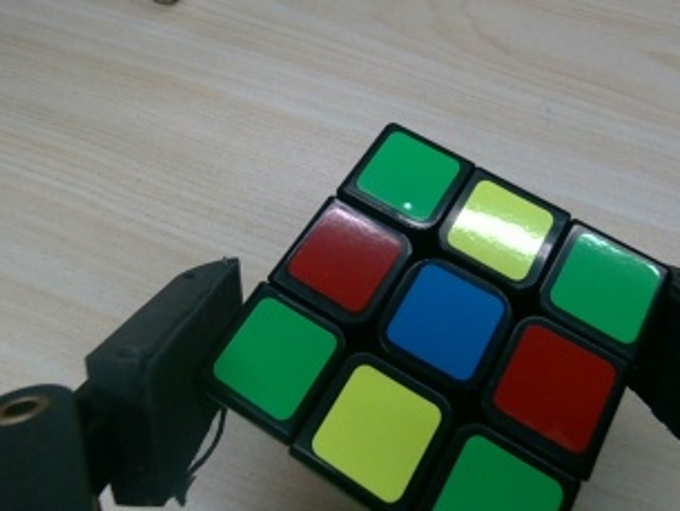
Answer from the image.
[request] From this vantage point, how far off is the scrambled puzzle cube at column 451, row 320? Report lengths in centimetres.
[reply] 7.0 cm
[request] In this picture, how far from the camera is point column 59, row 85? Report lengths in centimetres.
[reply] 17.6 cm
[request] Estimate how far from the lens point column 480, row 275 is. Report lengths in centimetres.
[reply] 7.3 cm
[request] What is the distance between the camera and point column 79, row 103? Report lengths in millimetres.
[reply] 172 mm
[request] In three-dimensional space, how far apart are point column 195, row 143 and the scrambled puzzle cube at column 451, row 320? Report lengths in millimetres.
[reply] 120 mm
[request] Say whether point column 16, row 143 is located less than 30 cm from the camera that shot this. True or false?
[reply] true
